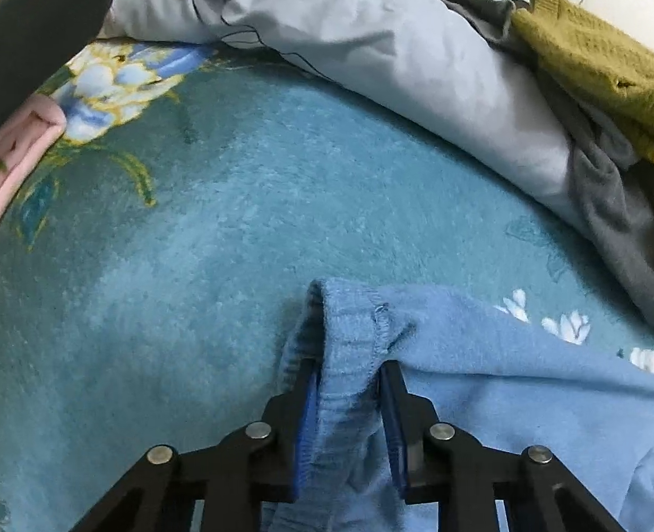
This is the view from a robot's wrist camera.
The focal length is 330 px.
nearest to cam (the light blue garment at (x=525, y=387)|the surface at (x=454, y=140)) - The light blue garment at (x=525, y=387).
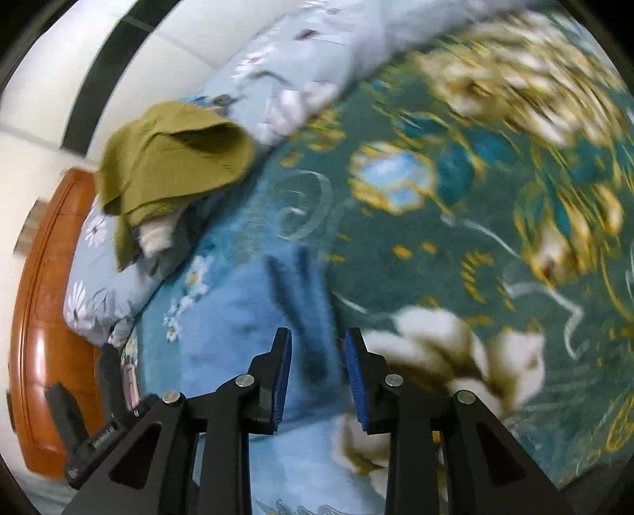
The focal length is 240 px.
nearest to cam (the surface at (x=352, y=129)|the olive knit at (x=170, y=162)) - The surface at (x=352, y=129).
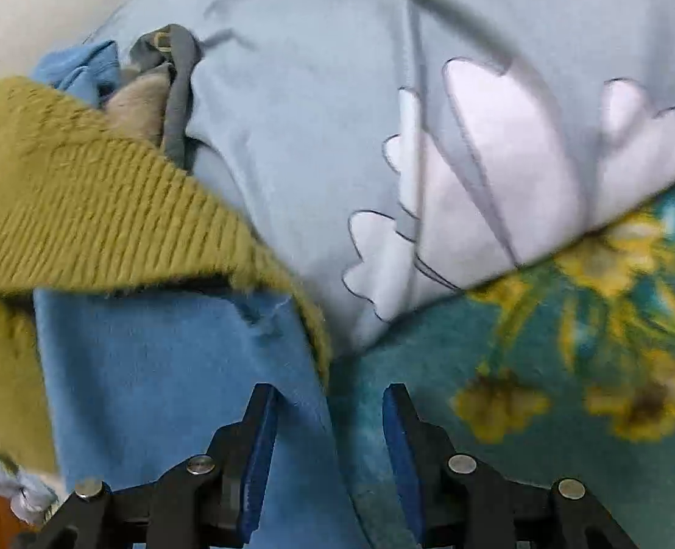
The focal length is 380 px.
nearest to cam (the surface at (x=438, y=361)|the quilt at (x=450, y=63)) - The quilt at (x=450, y=63).
